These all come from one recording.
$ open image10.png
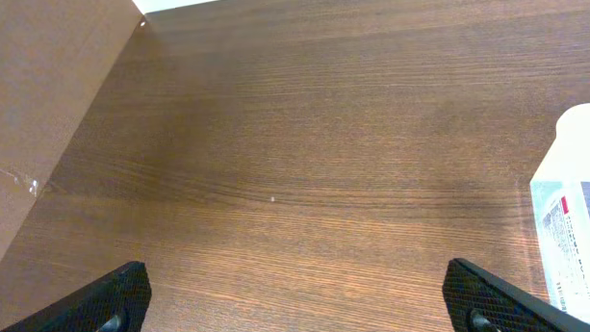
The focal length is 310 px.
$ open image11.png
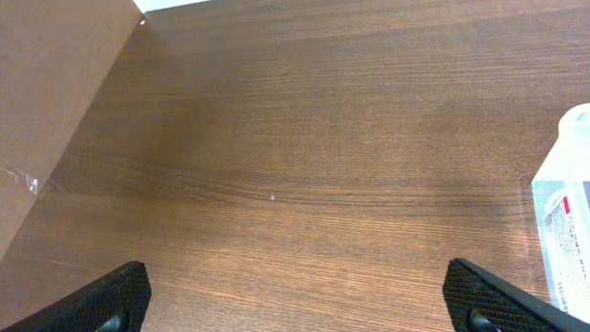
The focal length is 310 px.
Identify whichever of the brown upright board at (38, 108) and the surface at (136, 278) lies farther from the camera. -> The brown upright board at (38, 108).
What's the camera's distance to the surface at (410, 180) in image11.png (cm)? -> 33.1 centimetres.
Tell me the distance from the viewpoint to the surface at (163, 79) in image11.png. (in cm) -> 55.1 centimetres.
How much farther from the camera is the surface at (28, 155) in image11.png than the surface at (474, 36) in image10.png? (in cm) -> 10.2 centimetres.
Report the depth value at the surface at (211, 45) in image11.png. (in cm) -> 55.5 centimetres.
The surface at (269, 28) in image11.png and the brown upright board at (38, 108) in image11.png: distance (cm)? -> 39.5 centimetres.
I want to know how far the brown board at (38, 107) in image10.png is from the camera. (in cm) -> 49.1 centimetres.
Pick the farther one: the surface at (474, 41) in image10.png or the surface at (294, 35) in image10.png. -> The surface at (294, 35) in image10.png.
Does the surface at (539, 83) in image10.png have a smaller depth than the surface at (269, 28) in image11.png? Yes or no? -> Yes.
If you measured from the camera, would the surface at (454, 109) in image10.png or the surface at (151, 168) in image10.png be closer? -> The surface at (454, 109) in image10.png.
